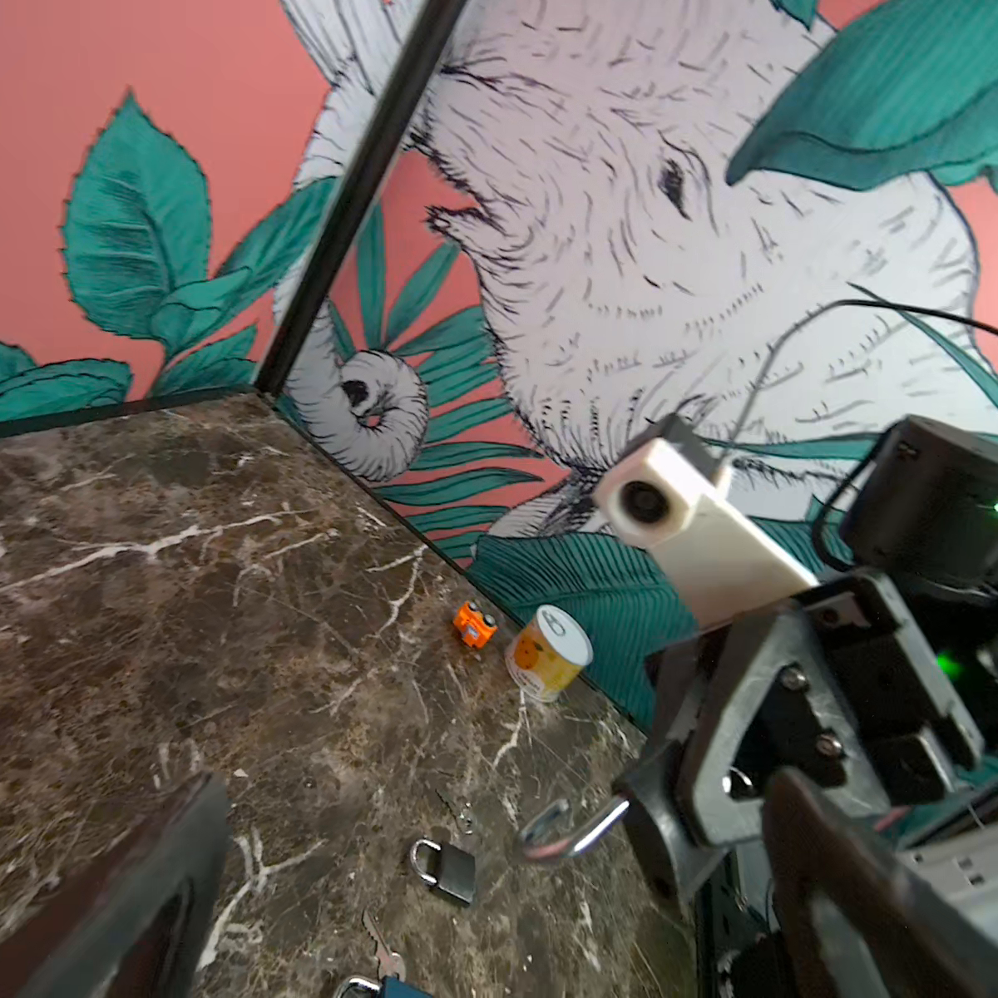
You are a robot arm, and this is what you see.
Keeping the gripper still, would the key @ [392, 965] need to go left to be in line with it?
No

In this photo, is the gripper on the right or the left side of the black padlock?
right

